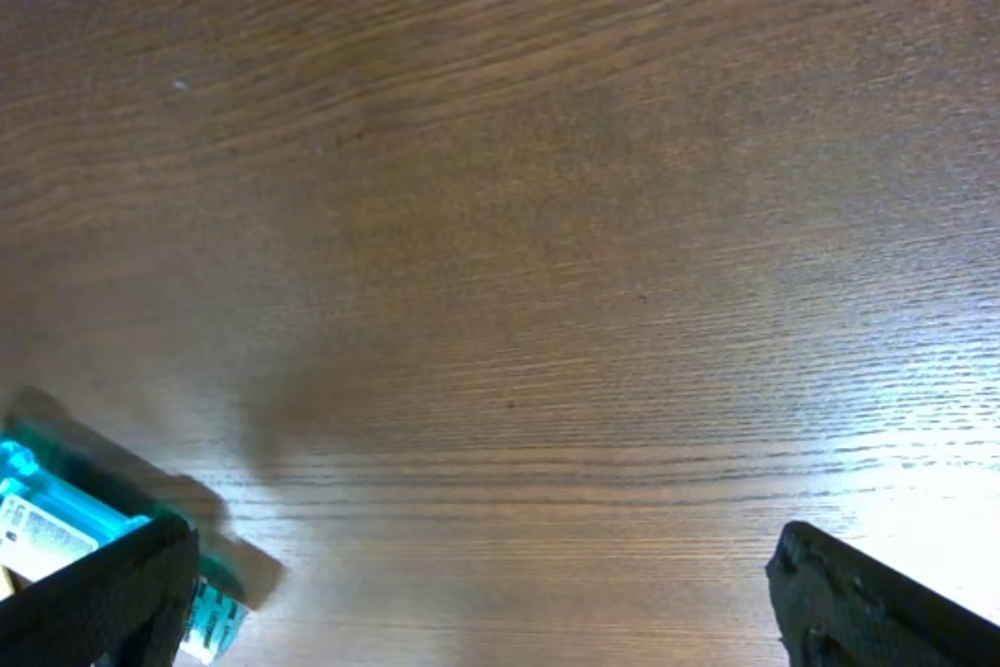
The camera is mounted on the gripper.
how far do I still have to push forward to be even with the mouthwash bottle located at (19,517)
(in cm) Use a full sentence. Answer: The gripper's remaining advance to be level with the mouthwash bottle located at (19,517) is 16.8 cm.
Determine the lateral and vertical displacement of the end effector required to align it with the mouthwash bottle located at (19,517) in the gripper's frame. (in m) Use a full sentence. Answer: To line the gripper up with the mouthwash bottle located at (19,517) in its own frame, it should move 0.242 m left and 0.145 m down.
